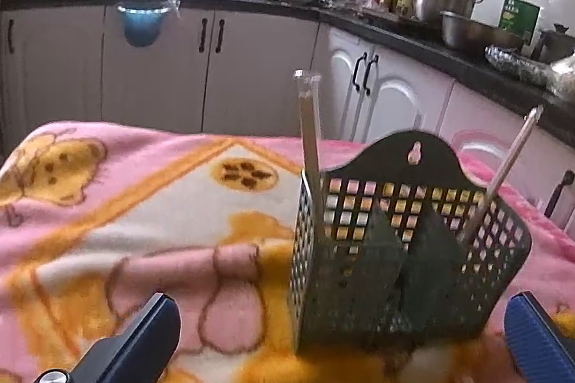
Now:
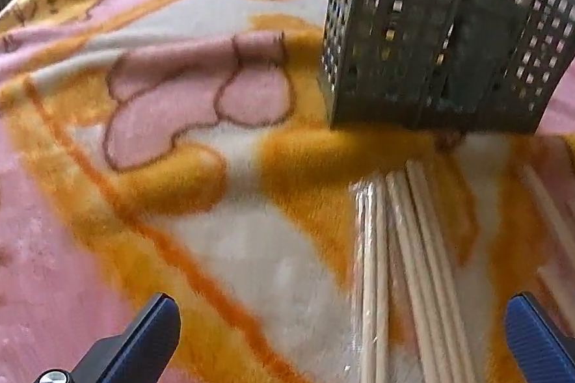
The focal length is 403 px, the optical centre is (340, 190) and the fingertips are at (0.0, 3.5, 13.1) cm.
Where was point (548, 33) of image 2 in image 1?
[495, 247]
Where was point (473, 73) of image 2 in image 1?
[422, 296]
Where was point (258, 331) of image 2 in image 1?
out of view
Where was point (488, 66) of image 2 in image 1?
[436, 289]
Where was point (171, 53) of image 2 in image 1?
[159, 268]
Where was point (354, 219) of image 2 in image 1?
out of view
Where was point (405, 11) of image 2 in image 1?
[361, 253]
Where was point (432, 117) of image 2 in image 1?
[384, 338]
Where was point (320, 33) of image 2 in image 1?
[289, 252]
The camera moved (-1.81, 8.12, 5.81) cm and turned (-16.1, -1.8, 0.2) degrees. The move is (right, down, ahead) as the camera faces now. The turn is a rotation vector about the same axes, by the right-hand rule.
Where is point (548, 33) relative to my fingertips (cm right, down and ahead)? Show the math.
Same point in image 1: (495, 247)
Lens distortion: too large to triangulate
Depth by eye ≈ 23.6 cm
Right of the camera ≈ 14.4 cm
Down from the camera ≈ -10.8 cm
Offset = (right, down, depth) − fingertips = (14.4, -10.8, 23.6) − (0.0, 3.5, 13.1) = (14.4, -14.3, 10.5) cm
Is that point where the fingertips would close? no
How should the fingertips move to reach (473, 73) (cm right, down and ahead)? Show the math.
Same point in image 1: (422, 296)
Lens distortion: too large to triangulate
Depth by eye ≈ 25.4 cm
Right of the camera ≈ 9.0 cm
Down from the camera ≈ -7.9 cm
Offset = (right, down, depth) − fingertips = (9.0, -7.9, 25.4) − (0.0, 3.5, 13.1) = (9.0, -11.4, 12.3) cm
Is that point where the fingertips would close? no
